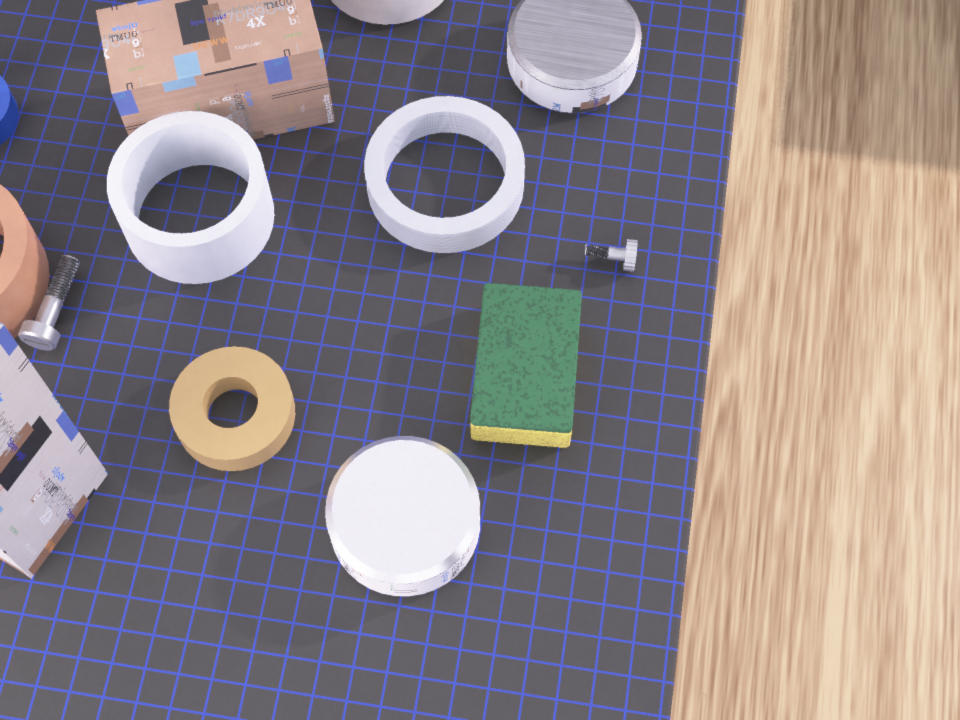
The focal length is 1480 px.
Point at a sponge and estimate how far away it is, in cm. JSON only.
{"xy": [526, 365], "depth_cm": 84.7}
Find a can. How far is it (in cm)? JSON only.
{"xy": [403, 515], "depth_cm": 80.6}
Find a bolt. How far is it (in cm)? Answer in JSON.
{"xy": [616, 253], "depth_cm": 89.5}
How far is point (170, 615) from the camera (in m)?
0.819
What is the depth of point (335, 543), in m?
0.802
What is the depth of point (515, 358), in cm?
84.8
